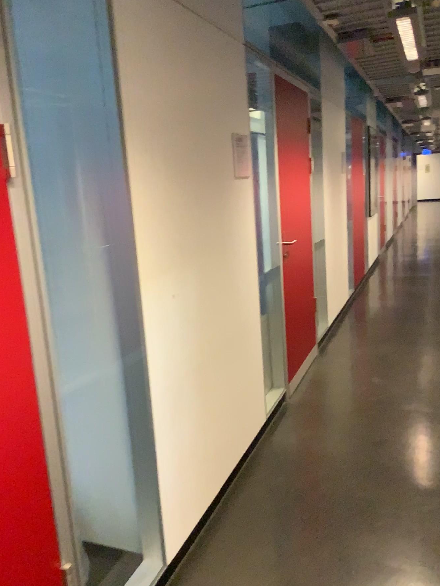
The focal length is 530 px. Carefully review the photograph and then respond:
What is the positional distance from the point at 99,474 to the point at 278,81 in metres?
2.73

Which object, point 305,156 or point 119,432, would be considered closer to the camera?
point 119,432

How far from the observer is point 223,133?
247cm

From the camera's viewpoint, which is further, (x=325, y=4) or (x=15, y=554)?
(x=325, y=4)

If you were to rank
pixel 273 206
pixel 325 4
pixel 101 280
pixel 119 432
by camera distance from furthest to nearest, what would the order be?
pixel 273 206 → pixel 325 4 → pixel 119 432 → pixel 101 280

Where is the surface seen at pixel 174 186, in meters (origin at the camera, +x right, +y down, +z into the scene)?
(-0.18, -0.41, 2.01)

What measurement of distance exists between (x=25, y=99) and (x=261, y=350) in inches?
71.7

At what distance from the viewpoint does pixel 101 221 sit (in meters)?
1.78

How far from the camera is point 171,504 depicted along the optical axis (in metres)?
2.03

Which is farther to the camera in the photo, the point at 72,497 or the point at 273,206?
the point at 273,206

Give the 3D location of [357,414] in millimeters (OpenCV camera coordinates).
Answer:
(853, 753, 3277)

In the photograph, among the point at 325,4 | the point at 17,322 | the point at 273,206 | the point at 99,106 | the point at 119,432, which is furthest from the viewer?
the point at 273,206

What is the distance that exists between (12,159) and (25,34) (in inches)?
32.1

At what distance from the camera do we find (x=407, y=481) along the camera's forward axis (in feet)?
8.29

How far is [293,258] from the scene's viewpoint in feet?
12.3

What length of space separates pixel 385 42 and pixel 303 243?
146 cm

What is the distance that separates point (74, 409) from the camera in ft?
6.74

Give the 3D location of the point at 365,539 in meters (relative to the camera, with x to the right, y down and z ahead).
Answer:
(0.59, 1.00, 2.16)

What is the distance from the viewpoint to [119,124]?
1647 millimetres

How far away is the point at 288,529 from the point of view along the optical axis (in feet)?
7.40

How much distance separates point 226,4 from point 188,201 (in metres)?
1.10

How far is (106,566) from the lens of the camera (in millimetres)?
2007

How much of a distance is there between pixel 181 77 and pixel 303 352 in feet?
8.06
